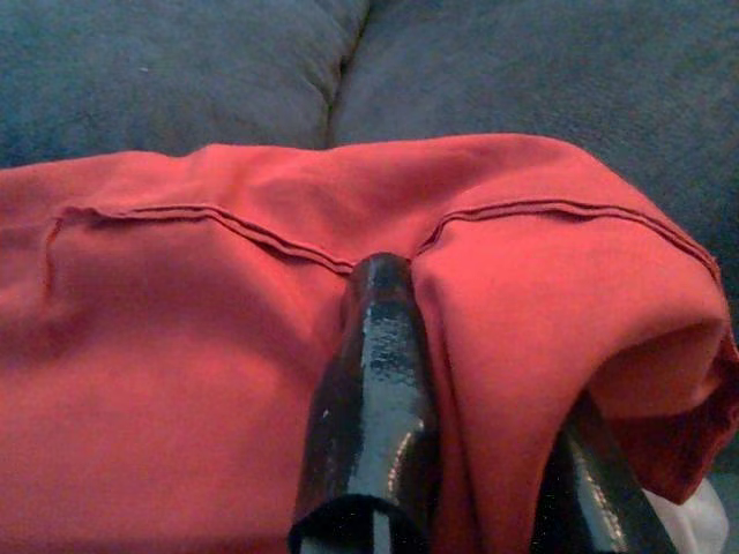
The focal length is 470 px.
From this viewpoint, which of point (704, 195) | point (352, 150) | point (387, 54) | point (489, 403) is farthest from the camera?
point (387, 54)

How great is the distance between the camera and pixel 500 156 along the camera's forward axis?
0.111 metres

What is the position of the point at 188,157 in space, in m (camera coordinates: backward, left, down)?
(-0.129, 0.050, -0.031)

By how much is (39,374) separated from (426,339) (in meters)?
0.086

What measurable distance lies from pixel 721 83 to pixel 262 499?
0.853 feet

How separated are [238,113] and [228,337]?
0.151 metres

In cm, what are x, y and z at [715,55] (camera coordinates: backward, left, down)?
(-22.4, -16.8, -10.4)

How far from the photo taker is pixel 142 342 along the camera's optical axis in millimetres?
99

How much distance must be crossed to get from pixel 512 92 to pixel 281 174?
0.183 meters

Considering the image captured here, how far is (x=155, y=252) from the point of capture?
0.331 feet

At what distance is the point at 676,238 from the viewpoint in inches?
3.00

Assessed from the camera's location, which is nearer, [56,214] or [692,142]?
[56,214]

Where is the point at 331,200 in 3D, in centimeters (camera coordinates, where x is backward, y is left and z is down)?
(-11.9, 0.9, -1.8)

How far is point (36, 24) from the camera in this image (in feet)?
0.609

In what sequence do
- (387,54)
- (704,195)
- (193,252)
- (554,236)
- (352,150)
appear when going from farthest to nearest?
(387,54) → (704,195) → (352,150) → (193,252) → (554,236)

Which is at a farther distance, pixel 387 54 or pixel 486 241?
pixel 387 54

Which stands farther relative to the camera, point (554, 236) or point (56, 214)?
point (56, 214)

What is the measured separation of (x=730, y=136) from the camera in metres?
0.202

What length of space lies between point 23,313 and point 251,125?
140mm

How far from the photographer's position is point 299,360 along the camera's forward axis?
0.092 m

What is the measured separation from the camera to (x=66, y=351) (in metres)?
0.101

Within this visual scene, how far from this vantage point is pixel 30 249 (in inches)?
4.46

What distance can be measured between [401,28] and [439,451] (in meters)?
0.378
